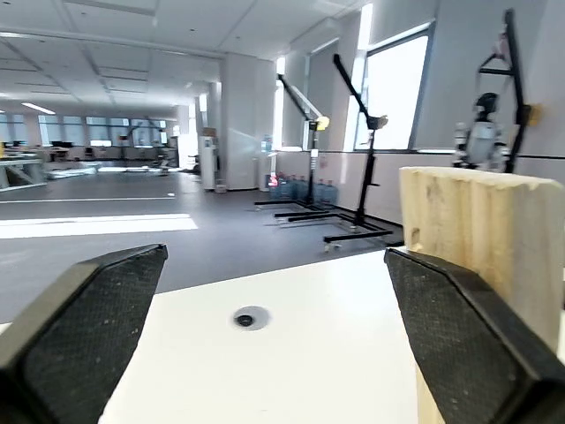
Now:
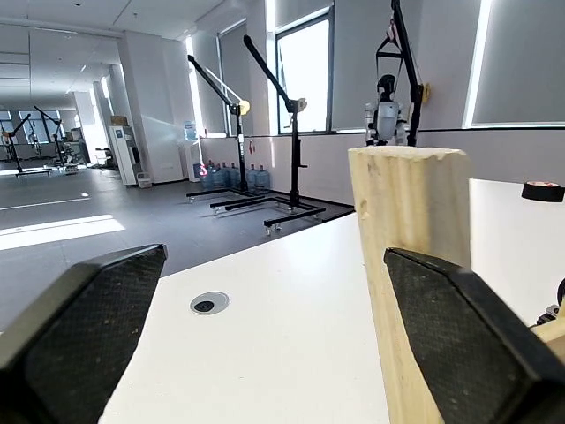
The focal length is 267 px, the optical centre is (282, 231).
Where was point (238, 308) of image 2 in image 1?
[278, 326]
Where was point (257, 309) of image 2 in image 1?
[299, 335]
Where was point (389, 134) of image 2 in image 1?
[483, 158]
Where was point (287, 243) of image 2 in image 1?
[344, 263]
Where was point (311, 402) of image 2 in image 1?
out of view
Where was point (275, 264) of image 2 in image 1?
[328, 287]
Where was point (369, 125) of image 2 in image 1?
[459, 147]
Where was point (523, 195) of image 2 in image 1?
out of view
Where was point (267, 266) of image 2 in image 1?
[319, 287]
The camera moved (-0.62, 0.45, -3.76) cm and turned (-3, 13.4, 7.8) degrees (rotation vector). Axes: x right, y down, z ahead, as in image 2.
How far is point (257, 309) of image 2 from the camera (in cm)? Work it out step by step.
Same point in image 1: (299, 335)
Lens distortion: small
Without the rotation = (299, 335) rotated by (3, -13.4, -7.8) degrees = (250, 321)
Shift in y = 321 - 309 = 12 px
Pixels from centre = 321 - 231 = 90 px
Depth = (focal length × move down - pixels from centre × move ahead) / shift = (267 × 0.45 - 90 × (-3.76)) / 12 = (120.15 - (-338.4)) / 12 = 458.55 / 12 = 38.2 cm
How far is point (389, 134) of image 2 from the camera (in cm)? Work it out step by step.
Same point in image 1: (483, 158)
Lens distortion: small
Without the rotation = (483, 158) rotated by (3, -13.4, -7.8) degrees = (390, 133)
Shift in x = 390 - 389 = 1 px, too small to triangulate
Depth ≈ 211.3 cm
